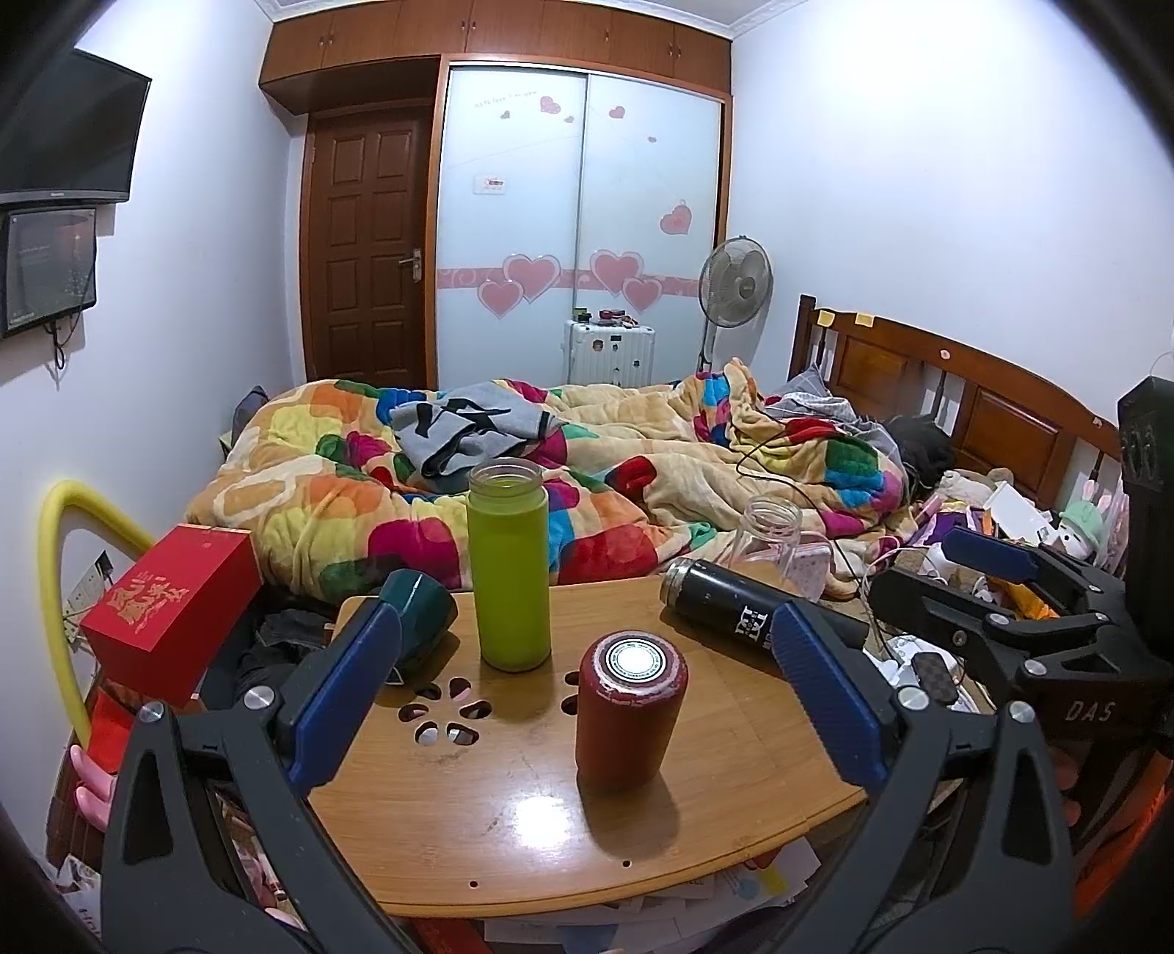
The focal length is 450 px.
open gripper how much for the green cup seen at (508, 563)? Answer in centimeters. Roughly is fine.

approximately 6 cm

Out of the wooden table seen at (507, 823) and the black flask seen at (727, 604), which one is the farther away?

the black flask

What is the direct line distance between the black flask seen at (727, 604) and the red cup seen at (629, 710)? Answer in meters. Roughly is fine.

approximately 0.22 m

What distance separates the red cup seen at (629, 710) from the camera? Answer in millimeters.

approximately 211 mm

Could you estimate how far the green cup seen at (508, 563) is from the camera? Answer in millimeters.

approximately 329 mm

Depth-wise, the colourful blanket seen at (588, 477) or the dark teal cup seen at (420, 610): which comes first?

the dark teal cup

